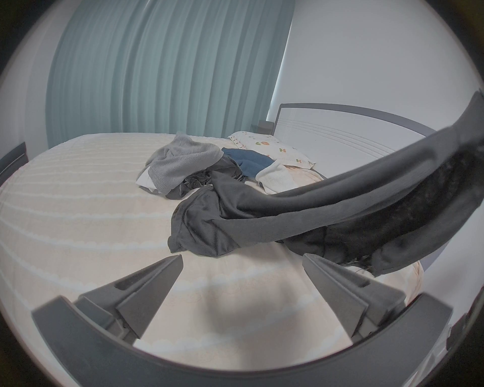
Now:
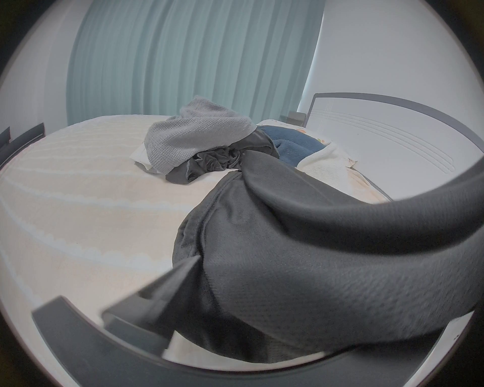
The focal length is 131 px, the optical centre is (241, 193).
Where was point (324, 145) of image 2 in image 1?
[272, 161]
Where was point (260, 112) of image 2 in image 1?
[232, 123]
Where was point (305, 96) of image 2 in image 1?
[272, 106]
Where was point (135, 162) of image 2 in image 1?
[140, 186]
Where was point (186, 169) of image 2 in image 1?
[179, 190]
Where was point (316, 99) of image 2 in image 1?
[281, 109]
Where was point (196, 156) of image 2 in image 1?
[184, 181]
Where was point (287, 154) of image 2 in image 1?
[248, 169]
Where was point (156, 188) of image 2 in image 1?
[161, 203]
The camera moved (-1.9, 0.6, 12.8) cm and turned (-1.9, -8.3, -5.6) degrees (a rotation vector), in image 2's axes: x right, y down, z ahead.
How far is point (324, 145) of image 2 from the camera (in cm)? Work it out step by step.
Match in image 1: (272, 161)
Lens distortion: too large to triangulate
Depth ≈ 26.3 cm
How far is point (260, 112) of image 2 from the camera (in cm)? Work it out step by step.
Match in image 1: (232, 123)
Lens distortion: too large to triangulate
Depth ≈ 128.0 cm
